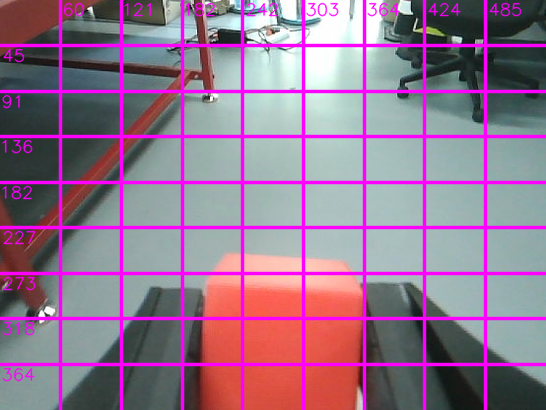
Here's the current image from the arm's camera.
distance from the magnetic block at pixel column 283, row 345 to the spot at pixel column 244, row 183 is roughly 1.71 m
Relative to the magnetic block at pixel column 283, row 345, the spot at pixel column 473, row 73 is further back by 2.13 m.
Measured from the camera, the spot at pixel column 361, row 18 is 3.25 m away.
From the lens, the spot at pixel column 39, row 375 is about 1.21 m away.
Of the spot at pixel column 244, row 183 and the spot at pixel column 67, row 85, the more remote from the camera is the spot at pixel column 67, row 85.
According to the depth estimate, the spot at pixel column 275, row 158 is 1.93 m from the camera.
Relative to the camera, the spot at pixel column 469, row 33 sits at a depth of 1.94 m.
